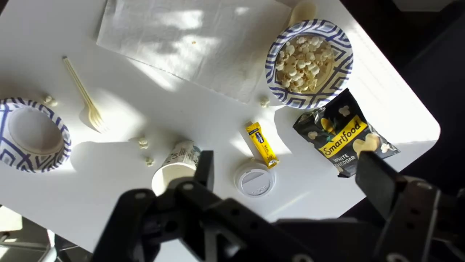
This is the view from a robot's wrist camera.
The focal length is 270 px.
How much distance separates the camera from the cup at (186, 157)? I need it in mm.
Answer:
The cup at (186, 157) sits about 465 millimetres away.
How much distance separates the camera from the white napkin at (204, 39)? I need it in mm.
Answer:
The white napkin at (204, 39) sits about 462 millimetres away.
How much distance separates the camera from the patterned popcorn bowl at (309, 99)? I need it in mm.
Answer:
The patterned popcorn bowl at (309, 99) sits about 493 millimetres away.
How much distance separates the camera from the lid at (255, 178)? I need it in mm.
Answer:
The lid at (255, 178) sits about 570 millimetres away.
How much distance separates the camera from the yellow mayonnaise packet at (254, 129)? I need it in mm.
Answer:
The yellow mayonnaise packet at (254, 129) sits about 525 millimetres away.
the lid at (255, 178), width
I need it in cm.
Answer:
Best guess: 8 centimetres.
